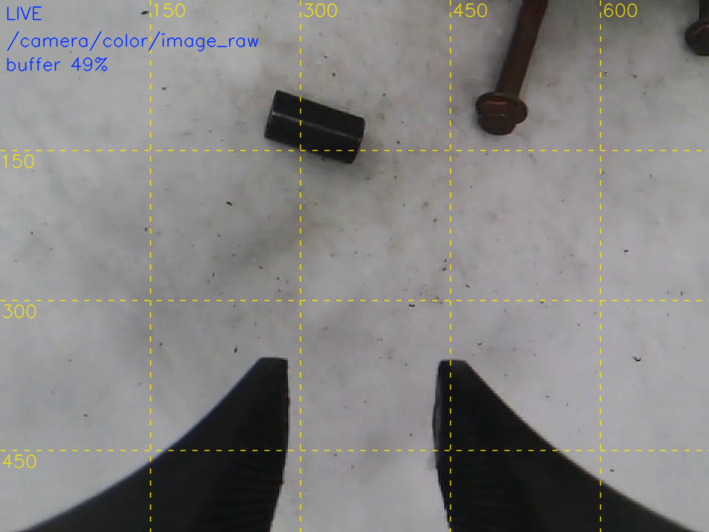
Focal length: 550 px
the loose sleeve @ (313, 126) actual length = 3 centimetres
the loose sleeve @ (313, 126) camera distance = 19 centimetres
